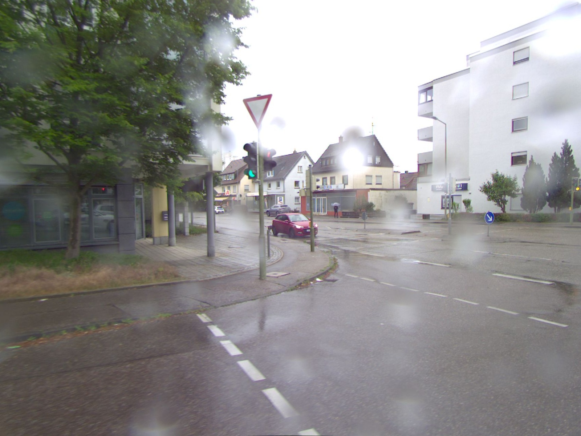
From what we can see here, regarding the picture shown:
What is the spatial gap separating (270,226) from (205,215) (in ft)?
44.2

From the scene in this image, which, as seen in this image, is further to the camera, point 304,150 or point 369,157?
point 304,150

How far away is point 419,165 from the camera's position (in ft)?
141

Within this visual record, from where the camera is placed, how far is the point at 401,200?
152ft

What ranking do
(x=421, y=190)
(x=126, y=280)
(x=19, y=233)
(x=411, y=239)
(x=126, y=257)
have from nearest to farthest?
1. (x=126, y=280)
2. (x=126, y=257)
3. (x=19, y=233)
4. (x=411, y=239)
5. (x=421, y=190)

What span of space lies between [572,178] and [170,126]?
2652 centimetres

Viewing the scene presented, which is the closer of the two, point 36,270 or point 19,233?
point 36,270

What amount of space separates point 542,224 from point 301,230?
53.1 ft

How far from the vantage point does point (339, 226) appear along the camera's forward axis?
27383mm

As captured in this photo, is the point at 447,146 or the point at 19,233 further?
the point at 447,146

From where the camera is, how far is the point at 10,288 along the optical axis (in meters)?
5.65

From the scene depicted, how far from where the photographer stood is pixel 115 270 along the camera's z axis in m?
7.33

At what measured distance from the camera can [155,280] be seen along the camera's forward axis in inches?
293

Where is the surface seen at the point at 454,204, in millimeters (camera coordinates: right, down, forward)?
(16444, -1367, 35796)

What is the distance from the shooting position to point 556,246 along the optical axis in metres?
14.0

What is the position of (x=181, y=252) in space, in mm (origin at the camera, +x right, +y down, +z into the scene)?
(-4100, 1233, 13422)

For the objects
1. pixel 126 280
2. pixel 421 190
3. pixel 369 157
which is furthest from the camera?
pixel 369 157

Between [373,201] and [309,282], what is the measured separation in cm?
3900

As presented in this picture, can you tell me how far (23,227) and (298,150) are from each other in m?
57.8

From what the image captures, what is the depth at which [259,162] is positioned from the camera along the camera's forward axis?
8466 mm

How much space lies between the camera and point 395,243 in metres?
16.4

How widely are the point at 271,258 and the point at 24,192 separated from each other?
24.2 ft

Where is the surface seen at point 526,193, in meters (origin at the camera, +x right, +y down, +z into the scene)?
(17.69, -1.80, 26.67)
